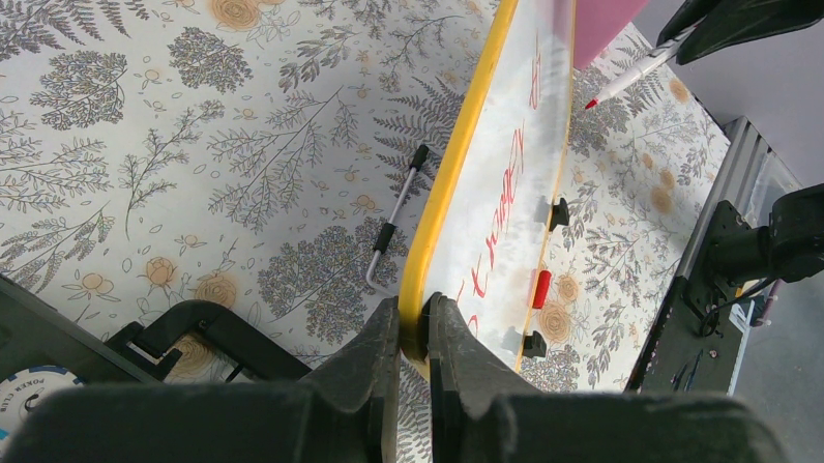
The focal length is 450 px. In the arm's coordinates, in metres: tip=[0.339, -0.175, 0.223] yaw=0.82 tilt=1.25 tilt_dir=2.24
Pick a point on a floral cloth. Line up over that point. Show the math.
Floral cloth: at (209, 126)
Where the gripper would land: (304, 365)
Offset right in the image ≈ -0.092 m
Offset up in the image ≈ 0.178 m
Image right, in the arm's axes = (cos(yaw), sin(yaw)) = (cos(0.82), sin(0.82)) = (0.682, 0.731)
Image up, in the arm's axes = (-sin(yaw), cos(yaw)) = (-0.731, 0.682)
Move = offset right * image right + offset up * image up = -0.092 * (0.682, 0.731) + 0.178 * (-0.731, 0.682) = (-0.193, 0.054) m
New position = tip + move = (0.339, -0.175) + (-0.193, 0.054) = (0.146, -0.121) m
Length of the move = sqrt((-0.193)^2 + 0.054^2) = 0.200 m
Lined up before the move (within 0.02 m)? 0.200 >= 0.02, so no
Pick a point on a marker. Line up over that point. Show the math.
Marker: at (664, 52)
Where the gripper would land: (304, 365)
Offset right in the image ≈ 0.150 m
Offset up in the image ≈ 0.165 m
Image right, in the arm's axes = (cos(yaw), sin(yaw)) = (cos(0.82), sin(0.82)) = (0.682, 0.731)
Image up, in the arm's axes = (-sin(yaw), cos(yaw)) = (-0.731, 0.682)
Move = offset right * image right + offset up * image up = 0.150 * (0.682, 0.731) + 0.165 * (-0.731, 0.682) = (-0.018, 0.222) m
New position = tip + move = (0.339, -0.175) + (-0.018, 0.222) = (0.321, 0.047) m
Length of the move = sqrt((-0.018)^2 + 0.222^2) = 0.223 m
Lined up before the move (within 0.02 m)? 0.223 >= 0.02, so no
